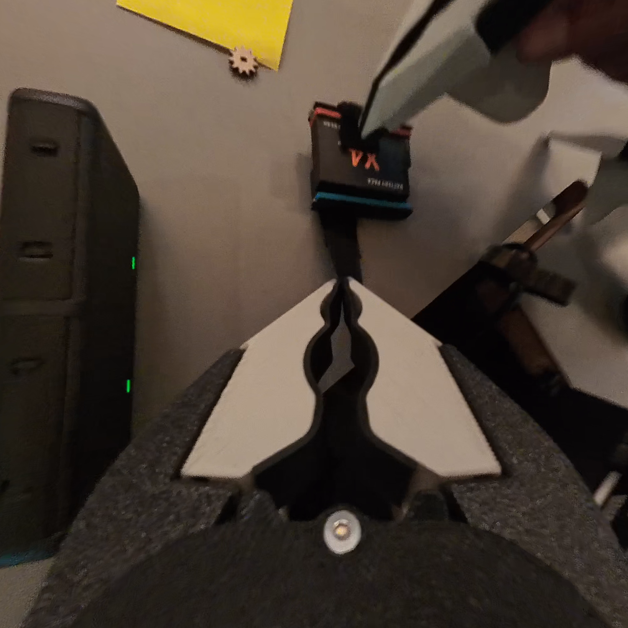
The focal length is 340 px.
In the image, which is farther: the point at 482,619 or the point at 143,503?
the point at 143,503

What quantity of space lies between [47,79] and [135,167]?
4.9 cm

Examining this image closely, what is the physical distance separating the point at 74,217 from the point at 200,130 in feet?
0.32

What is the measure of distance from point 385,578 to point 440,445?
28 millimetres

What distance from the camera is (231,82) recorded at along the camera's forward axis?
0.18 meters

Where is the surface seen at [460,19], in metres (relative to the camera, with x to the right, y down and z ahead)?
(0.051, -0.101, 0.110)

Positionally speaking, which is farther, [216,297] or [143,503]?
[216,297]

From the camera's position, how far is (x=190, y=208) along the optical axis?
169mm

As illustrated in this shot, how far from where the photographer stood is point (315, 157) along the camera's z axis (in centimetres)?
16.8

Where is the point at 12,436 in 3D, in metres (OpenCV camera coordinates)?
(-0.075, 0.031, 0.093)

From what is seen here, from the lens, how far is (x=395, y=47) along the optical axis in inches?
5.55

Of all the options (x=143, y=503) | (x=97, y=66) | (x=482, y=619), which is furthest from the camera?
(x=97, y=66)

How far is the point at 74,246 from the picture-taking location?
0.10 metres

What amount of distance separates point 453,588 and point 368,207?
16.5 cm

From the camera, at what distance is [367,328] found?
10.2 cm

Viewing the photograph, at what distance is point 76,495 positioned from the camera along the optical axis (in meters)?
0.10

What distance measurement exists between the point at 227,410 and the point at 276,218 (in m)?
0.12

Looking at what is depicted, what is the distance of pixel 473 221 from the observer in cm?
21.0

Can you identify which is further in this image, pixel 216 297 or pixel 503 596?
pixel 216 297

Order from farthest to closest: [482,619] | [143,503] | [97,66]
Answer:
[97,66] → [143,503] → [482,619]

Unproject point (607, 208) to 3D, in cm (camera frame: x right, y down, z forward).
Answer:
(20.2, -7.3, 21.2)

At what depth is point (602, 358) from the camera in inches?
8.93

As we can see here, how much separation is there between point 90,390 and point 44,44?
16.1 centimetres
